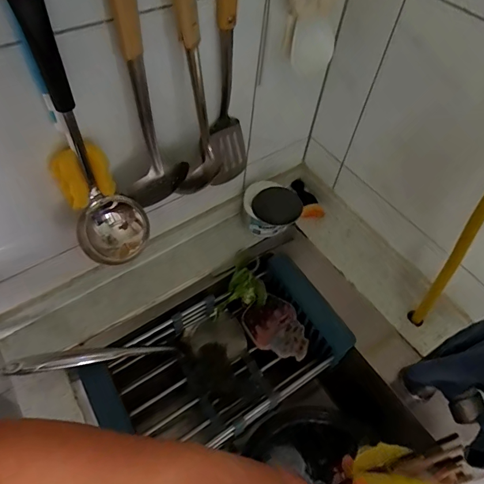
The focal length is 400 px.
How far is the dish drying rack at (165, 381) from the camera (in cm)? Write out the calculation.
Edge pixels: (103, 427), (322, 296)
Physical size: about 40.7 cm
Size in pixels = sqrt((322 - 103)^2 + (427 - 296)^2) = 255 px
Distance = focal length * physical size / size in pixels = 400 * 40.7 / 255 = 63.8 cm
